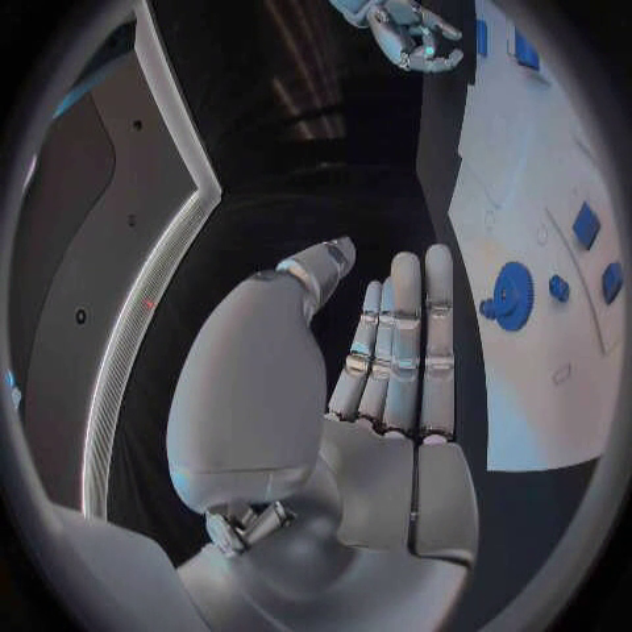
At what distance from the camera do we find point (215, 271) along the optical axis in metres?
0.82

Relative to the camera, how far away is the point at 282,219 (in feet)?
2.73

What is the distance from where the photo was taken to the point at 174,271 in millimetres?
970

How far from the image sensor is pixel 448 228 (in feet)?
1.06

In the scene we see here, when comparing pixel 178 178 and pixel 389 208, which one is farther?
pixel 178 178

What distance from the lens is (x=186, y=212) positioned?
41.05 inches

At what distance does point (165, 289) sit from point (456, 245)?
144.6 cm

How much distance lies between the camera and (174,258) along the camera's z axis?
0.97m

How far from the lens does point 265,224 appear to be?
2.831ft

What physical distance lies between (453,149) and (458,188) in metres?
0.09

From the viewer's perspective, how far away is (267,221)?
86.5 centimetres

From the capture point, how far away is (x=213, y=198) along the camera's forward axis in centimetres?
119.5

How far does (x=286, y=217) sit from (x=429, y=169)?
0.65 meters

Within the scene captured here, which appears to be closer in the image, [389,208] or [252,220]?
[389,208]

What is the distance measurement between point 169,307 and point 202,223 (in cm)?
60.2

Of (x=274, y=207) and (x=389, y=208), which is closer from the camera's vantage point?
(x=389, y=208)

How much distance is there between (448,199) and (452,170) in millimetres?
57

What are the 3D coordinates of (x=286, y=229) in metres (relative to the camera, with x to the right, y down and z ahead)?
(-0.148, -0.320, 0.787)

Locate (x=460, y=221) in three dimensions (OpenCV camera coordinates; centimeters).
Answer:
(26.7, -14.1, 25.2)

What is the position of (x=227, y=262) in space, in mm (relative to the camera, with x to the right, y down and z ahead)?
(-465, -216, 827)

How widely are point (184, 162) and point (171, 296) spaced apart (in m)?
0.97
